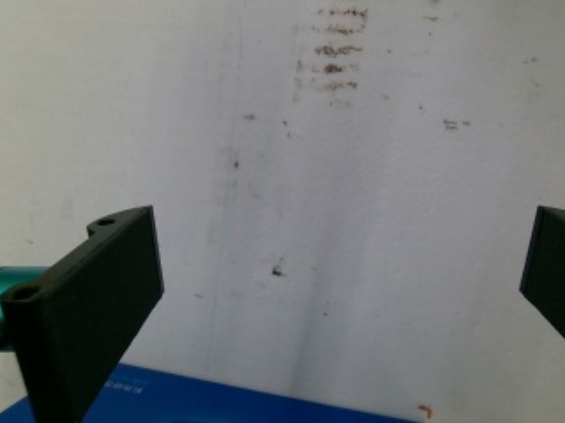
Measured in 3D, the distance from the spot at pixel (9, 87) to the spot at pixel (482, 349) is 366 mm.
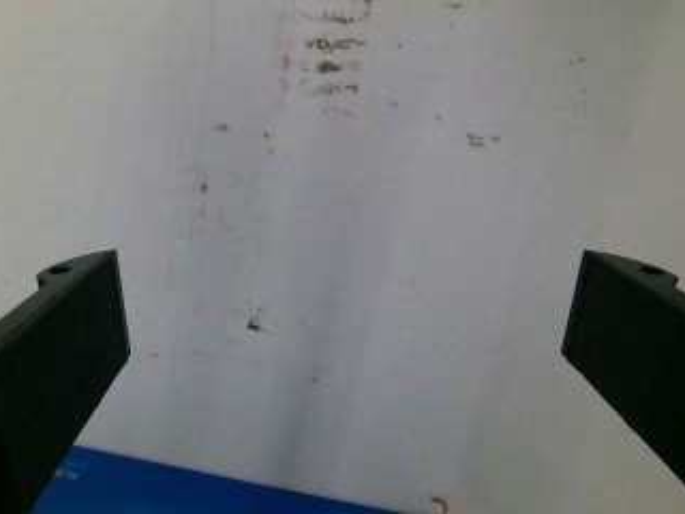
Measured in 3D, the distance from the spot at pixel (345, 487) to the spot at pixel (315, 22) is 240 mm.
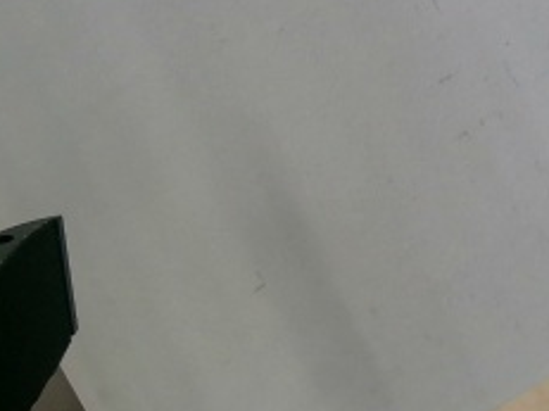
Measured in 3D, the distance from the spot at pixel (336, 84) to the spot at pixel (177, 184) is 88 mm.
